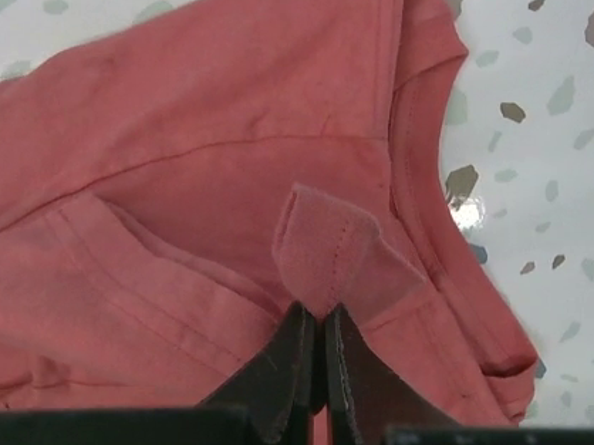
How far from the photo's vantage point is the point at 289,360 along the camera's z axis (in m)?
0.099

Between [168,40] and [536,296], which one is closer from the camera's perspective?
[168,40]

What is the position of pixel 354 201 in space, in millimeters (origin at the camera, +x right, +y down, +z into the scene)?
(29, -10, 278)

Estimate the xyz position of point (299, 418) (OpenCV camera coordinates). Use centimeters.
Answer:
(0.0, 2.6, 7.4)

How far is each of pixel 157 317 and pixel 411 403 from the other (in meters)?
0.212

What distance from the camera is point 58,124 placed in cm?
28.2

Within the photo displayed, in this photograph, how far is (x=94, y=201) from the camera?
28.3 cm

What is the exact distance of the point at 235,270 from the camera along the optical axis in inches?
11.27

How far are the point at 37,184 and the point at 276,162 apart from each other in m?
0.120

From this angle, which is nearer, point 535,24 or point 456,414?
point 535,24

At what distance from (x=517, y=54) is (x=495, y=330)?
0.470 feet

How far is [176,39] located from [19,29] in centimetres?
7.9

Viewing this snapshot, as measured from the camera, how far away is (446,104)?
278 millimetres

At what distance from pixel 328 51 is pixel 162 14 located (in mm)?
81

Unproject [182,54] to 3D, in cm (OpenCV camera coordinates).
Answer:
(-5.4, -7.9, 26.9)

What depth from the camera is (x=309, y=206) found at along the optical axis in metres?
0.155

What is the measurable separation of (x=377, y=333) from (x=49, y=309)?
0.542 feet

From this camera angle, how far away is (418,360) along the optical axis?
0.297 m

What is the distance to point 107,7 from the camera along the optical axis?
27.6 centimetres

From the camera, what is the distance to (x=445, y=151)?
0.283m
